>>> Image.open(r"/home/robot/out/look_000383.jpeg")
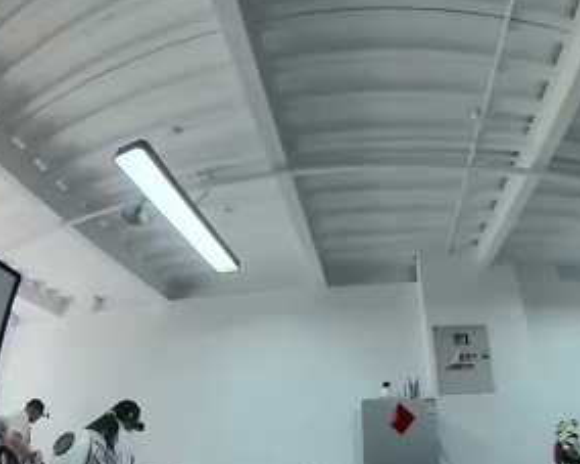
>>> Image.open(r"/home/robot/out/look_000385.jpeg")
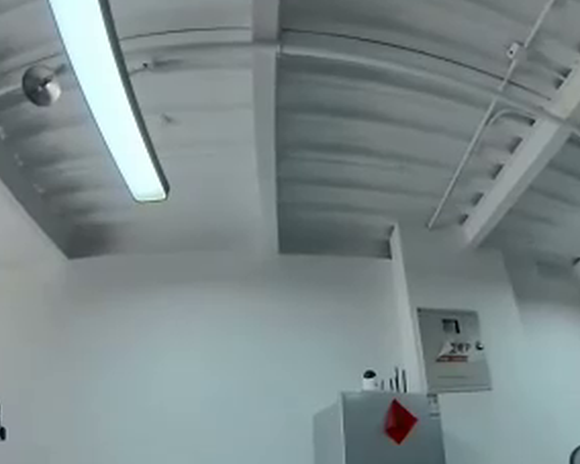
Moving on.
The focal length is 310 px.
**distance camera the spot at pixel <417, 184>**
Close to 6.4 ft.

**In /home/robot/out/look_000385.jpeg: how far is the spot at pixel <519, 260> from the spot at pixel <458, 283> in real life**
approx 3.2 ft

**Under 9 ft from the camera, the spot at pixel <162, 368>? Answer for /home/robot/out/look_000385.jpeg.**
Yes.

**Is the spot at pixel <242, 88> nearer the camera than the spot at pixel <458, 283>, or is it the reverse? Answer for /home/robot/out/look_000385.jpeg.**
The spot at pixel <242, 88>, by the look of it.

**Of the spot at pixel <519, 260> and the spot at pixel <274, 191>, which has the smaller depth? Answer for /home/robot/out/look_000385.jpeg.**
The spot at pixel <274, 191> is in front.

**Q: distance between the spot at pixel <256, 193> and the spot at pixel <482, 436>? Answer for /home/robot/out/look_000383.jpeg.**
Just about 7.7 ft.

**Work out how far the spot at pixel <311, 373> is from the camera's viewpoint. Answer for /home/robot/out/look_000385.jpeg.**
Looks like 5.5 ft.

